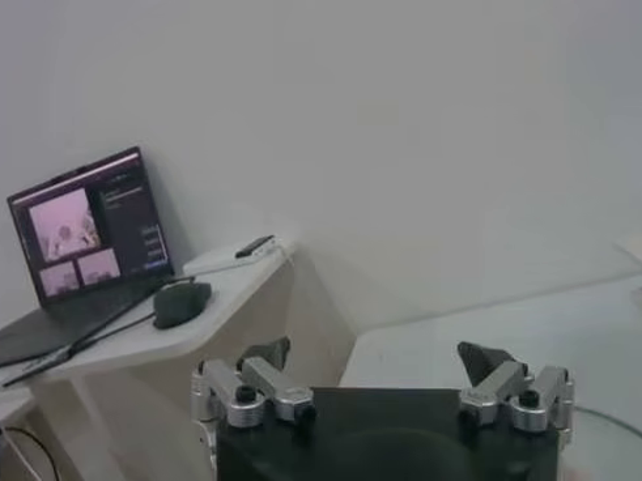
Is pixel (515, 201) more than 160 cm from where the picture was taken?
Nope.

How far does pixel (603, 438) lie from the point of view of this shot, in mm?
Roughly 406 mm.

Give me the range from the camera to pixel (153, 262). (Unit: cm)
Roughly 87 cm.

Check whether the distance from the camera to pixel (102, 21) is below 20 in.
Nope.

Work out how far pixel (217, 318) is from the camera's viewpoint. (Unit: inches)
Roughly 22 in.

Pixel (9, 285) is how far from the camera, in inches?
Roughly 42 in.

